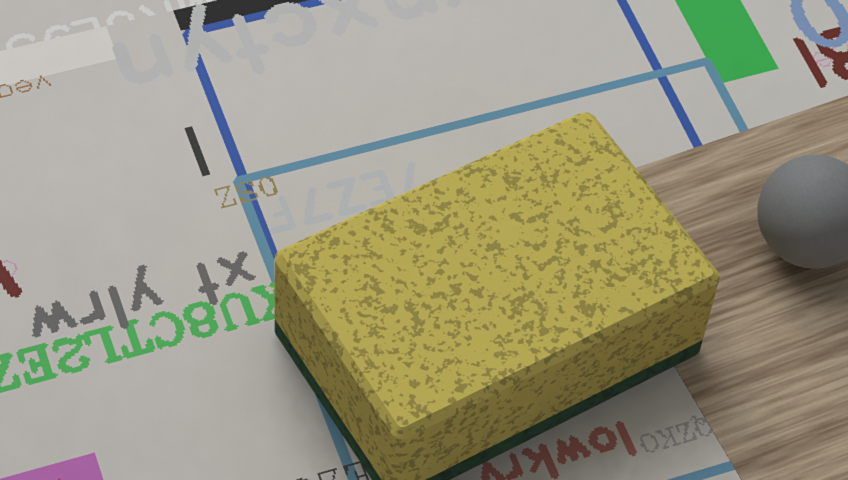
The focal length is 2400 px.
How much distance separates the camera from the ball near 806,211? I'd say 64.4cm.
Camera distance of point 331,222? It's 66.8cm away.
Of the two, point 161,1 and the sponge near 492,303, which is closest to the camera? Closer: the sponge near 492,303
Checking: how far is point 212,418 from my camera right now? Point 212,418 sits about 63.0cm away.
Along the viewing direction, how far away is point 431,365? Maybe 59.9cm.
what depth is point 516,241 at Looks like 62.2cm.
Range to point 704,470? It's roughly 62.9cm from the lens.
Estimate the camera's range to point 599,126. It's roughly 64.5cm from the lens.
